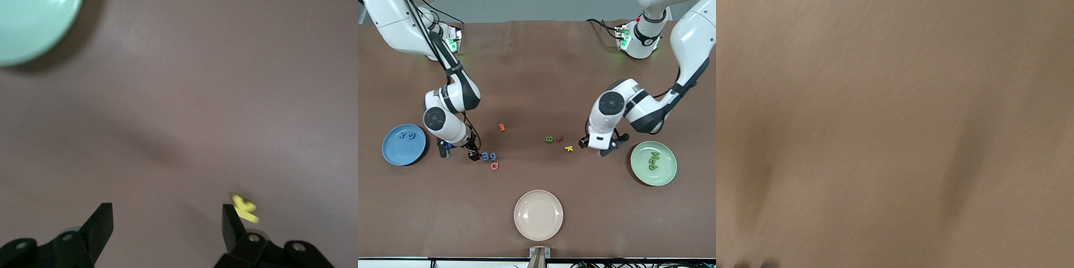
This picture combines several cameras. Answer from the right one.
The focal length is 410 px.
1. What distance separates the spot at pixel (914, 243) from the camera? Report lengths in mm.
194mm.
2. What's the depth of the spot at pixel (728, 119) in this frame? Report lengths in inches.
6.8in.
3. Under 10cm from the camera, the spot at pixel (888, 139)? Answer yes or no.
No.
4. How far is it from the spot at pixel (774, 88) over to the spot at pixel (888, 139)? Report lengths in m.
0.055m.
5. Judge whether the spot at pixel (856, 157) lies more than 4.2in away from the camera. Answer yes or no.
Yes.
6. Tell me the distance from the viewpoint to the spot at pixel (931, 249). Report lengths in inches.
7.7in.
